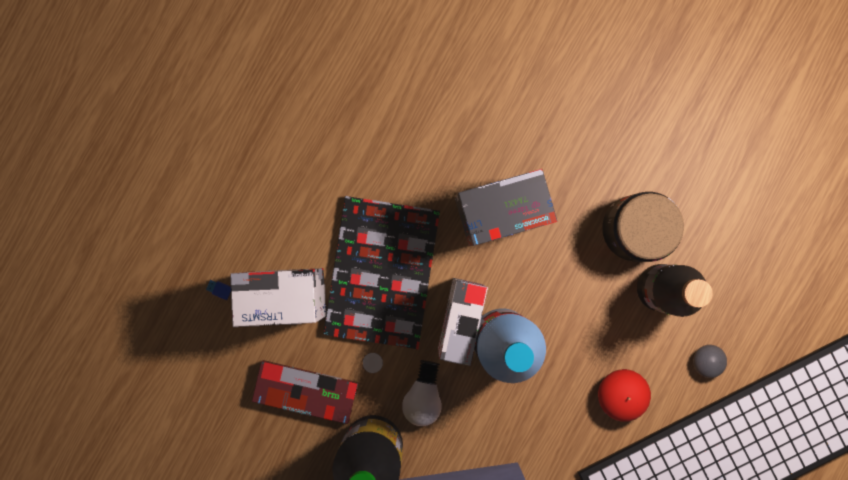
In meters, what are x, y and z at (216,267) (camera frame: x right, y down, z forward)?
(-0.262, 0.035, 1.659)

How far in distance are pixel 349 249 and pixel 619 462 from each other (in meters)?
0.429

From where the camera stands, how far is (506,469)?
1.616 meters

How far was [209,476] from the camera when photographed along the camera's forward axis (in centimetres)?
165.6

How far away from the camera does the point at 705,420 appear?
5.380ft

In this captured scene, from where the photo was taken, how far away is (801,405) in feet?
5.381

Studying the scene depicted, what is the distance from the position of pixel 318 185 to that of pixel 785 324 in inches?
24.21

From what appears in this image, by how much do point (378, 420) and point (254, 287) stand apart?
24.4cm

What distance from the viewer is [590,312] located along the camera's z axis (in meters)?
1.658

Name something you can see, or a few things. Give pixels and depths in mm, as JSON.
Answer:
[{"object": "coin", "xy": [372, 362], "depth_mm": 1656}, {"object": "jar", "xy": [643, 227], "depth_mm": 1536}]

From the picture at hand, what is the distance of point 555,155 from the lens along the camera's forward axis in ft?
5.446

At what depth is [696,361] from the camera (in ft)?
5.341

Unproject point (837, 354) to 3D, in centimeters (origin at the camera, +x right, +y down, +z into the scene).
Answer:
(51.6, 14.3, 164.1)

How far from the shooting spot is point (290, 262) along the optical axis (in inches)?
65.31

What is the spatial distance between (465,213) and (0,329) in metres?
0.622
